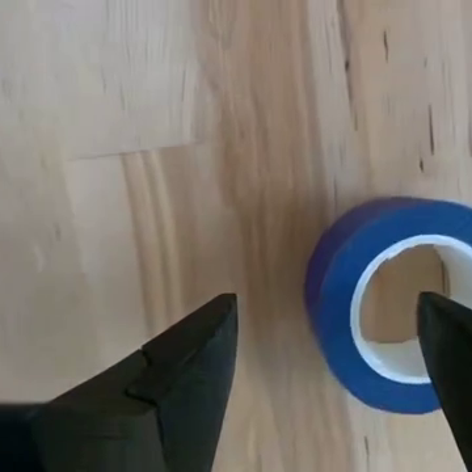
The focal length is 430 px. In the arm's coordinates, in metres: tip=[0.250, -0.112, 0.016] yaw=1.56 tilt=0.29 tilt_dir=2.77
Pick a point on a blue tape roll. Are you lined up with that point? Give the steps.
Blue tape roll: pixel (397, 223)
Spot straight below the gripper: (333, 305)
Offset right in the picture ≈ 0.017 m
Offset up in the picture ≈ 0.021 m
Picture right, in the arm's axes = (cos(yaw), sin(yaw)) = (cos(1.56), sin(1.56)) = (0.011, 1.000)
Picture up, in the arm's axes = (-sin(yaw), cos(yaw)) = (-1.000, 0.011)
Move = offset right × picture right + offset up × picture up = 0.017 × (0.011, 1.000) + 0.021 × (-1.000, 0.011) = (-0.021, 0.017) m
Goal = tip + move = (0.250, -0.112) + (-0.021, 0.017) = (0.229, -0.095) m
Length of the move = √((-0.021)² + 0.017²) = 0.027 m
Lined up (within 0.02 m)? 0.027 ≥ 0.02, so no
